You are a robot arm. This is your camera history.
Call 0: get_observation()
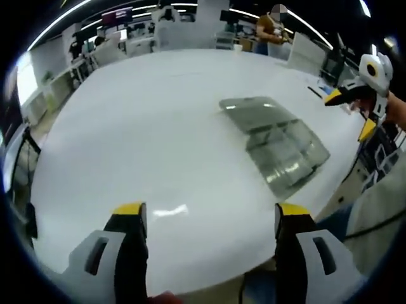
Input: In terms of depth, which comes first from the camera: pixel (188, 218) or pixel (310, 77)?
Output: pixel (188, 218)
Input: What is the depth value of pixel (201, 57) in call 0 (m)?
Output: 0.667 meters
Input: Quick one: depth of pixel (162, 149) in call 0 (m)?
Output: 0.237 meters
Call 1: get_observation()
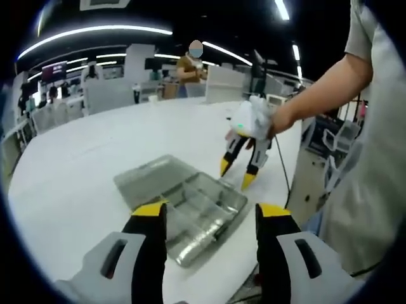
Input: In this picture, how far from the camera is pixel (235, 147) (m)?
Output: 0.311 meters
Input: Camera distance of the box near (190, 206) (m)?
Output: 0.252 meters
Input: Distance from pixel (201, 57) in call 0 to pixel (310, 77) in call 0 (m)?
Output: 1.008 meters
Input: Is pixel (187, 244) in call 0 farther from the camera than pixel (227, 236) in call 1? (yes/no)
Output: no
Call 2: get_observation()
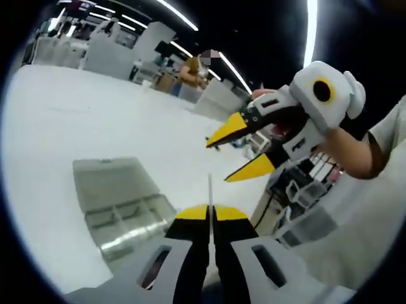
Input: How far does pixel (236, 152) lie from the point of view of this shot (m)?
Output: 0.953 meters
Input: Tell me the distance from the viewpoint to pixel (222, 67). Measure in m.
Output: 4.346 meters
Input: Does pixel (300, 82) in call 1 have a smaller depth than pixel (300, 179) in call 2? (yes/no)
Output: no
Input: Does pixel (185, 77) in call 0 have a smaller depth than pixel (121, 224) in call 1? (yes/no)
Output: no
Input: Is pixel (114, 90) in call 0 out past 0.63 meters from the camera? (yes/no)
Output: no
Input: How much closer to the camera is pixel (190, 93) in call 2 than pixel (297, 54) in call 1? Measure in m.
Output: 1.387 meters
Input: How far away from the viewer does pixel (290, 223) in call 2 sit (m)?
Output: 0.870 meters
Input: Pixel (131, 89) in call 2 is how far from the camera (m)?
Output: 0.750 meters
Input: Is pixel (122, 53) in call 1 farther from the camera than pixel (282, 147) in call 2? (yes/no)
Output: yes
